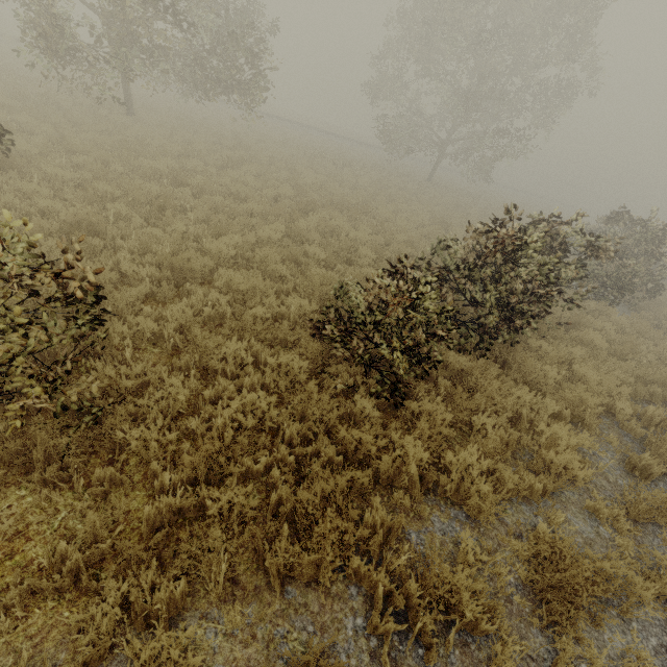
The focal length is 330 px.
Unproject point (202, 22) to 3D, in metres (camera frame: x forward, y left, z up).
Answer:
(13.12, 5.15, 12.24)

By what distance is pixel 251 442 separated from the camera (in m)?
4.26

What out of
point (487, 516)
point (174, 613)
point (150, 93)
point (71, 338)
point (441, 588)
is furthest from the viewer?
point (150, 93)

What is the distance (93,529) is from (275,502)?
5.36 ft

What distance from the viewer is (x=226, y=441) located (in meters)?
3.69

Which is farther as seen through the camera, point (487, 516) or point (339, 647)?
point (487, 516)

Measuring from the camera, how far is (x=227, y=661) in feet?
8.38

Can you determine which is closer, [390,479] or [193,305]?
[390,479]

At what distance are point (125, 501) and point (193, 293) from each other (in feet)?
13.1

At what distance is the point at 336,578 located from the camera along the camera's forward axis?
116 inches

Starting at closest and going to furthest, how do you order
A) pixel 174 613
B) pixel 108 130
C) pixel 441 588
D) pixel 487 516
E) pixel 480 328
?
pixel 174 613 → pixel 441 588 → pixel 487 516 → pixel 480 328 → pixel 108 130

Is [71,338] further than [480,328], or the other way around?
[480,328]

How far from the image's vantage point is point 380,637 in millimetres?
2916

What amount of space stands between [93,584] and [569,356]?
9.85 m

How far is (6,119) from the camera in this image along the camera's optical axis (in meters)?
11.1

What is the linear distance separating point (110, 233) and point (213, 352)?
4111 mm

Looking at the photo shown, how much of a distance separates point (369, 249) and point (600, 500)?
742 cm

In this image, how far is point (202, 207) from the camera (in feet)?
32.3

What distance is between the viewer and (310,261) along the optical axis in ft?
27.1

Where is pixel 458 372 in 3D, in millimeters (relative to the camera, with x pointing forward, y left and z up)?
(6387, -2385, -748)

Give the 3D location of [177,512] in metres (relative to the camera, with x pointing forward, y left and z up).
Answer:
(3.32, 1.55, -1.78)

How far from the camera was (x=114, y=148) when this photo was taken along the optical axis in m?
11.1

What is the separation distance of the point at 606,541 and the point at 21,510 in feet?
21.9
